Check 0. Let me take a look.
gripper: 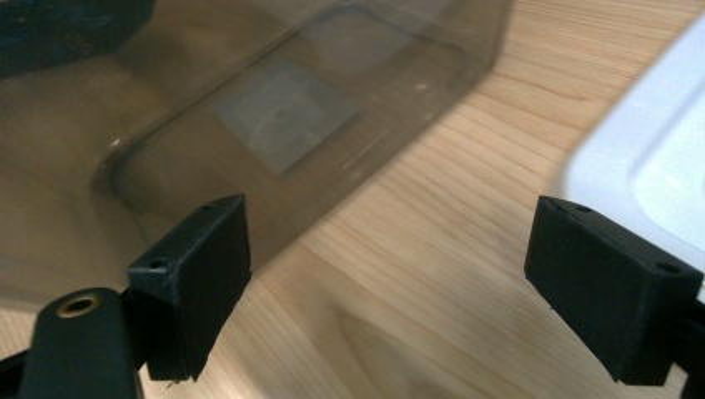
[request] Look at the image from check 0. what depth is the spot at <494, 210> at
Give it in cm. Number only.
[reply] 12.9
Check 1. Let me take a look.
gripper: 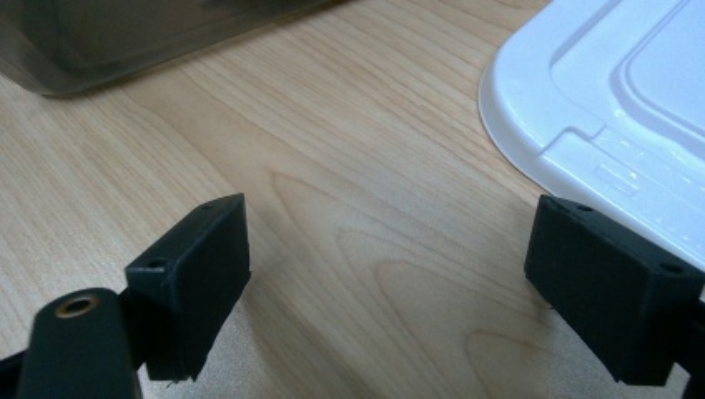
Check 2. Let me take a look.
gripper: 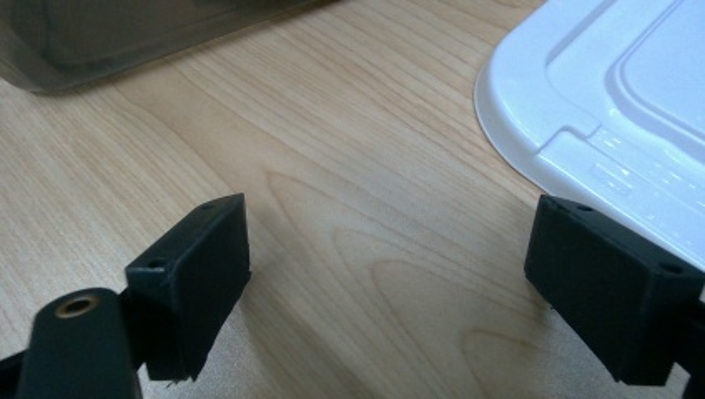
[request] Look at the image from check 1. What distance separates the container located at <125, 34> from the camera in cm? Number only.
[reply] 13.1
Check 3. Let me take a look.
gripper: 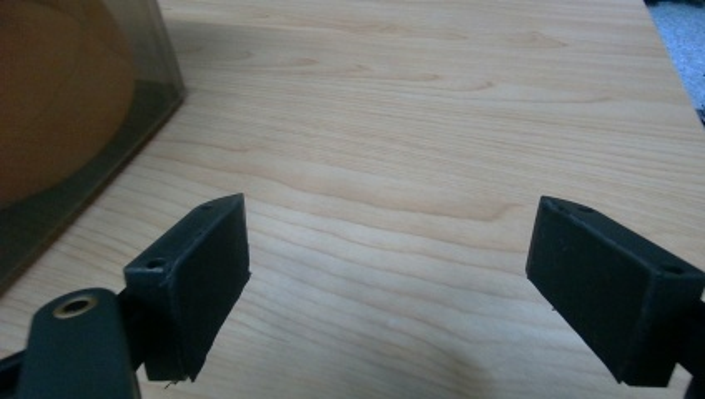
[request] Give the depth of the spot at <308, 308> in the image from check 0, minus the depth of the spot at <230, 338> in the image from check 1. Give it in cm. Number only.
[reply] 2.8
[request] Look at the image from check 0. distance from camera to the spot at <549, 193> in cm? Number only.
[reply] 12.8
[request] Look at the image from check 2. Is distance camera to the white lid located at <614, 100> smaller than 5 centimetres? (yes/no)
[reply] No.
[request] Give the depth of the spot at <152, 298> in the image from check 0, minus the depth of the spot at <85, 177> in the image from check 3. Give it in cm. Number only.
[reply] -10.8
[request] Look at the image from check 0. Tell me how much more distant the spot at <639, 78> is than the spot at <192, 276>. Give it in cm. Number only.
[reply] 8.1
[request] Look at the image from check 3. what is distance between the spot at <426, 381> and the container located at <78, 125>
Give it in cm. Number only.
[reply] 17.8
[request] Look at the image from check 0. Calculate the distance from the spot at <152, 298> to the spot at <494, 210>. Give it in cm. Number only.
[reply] 11.0
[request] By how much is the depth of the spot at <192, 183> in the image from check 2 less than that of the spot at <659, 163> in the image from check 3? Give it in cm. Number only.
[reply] 5.3
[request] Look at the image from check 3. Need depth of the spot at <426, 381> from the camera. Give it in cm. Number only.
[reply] 11.5
